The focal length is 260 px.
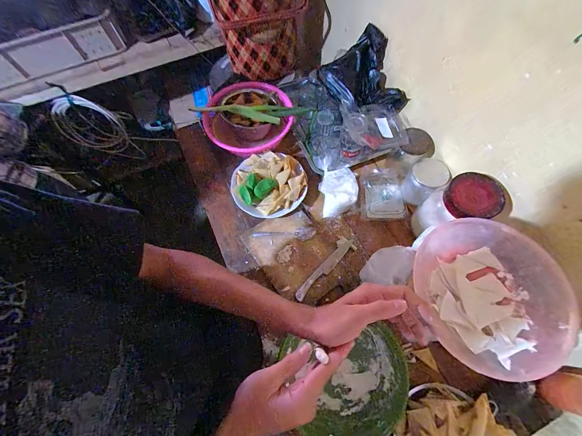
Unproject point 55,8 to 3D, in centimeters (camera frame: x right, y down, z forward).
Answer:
(-69.1, -61.6, 76.2)

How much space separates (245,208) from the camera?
67.2 cm

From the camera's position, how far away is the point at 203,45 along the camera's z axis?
1145 mm

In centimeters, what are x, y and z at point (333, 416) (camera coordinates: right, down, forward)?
(8.5, 39.9, 52.1)

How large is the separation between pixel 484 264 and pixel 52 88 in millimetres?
1429

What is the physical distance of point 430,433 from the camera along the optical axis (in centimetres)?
44.0

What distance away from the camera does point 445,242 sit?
415 mm

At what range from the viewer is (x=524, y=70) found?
43.5 cm

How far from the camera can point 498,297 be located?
0.39m

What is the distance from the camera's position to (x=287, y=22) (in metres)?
0.84

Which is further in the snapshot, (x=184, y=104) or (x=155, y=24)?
(x=184, y=104)

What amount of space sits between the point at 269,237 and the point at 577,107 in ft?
1.97

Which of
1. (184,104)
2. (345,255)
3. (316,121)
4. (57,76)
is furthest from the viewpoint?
(184,104)

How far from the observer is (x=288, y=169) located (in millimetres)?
702

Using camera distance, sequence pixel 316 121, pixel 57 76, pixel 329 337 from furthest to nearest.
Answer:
pixel 57 76
pixel 316 121
pixel 329 337

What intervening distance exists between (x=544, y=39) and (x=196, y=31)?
1.18 meters

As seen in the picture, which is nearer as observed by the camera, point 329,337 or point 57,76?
point 329,337

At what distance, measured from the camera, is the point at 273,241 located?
0.67 metres

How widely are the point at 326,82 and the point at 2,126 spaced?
77.2 centimetres

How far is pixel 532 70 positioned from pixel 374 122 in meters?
0.32

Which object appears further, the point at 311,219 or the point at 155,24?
the point at 155,24

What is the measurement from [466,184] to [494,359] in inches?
12.69

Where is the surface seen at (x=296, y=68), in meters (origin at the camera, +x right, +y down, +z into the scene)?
(0.020, -0.558, 0.967)
